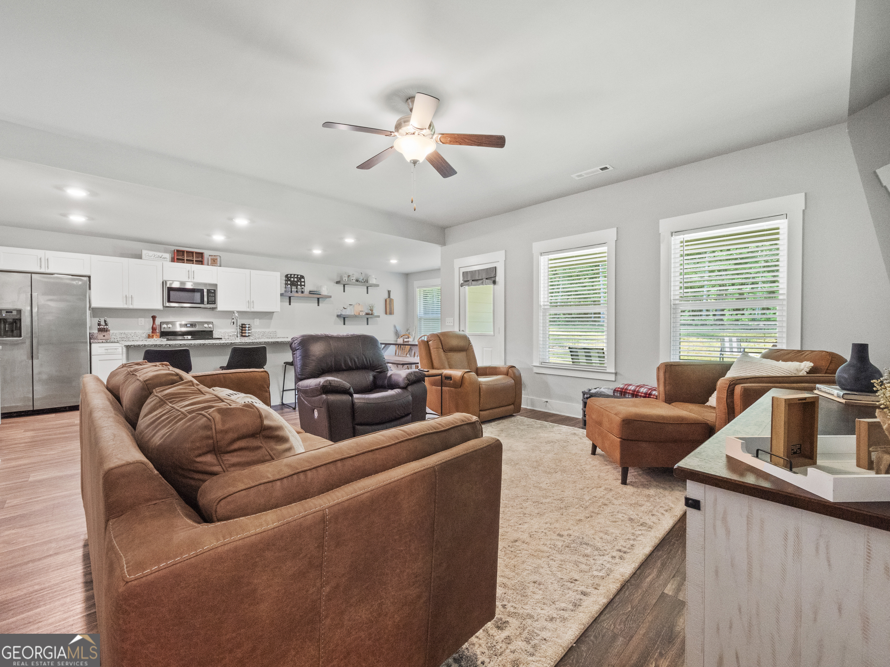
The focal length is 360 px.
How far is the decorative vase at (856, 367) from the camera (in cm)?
156.0
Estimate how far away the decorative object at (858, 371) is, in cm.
156.0
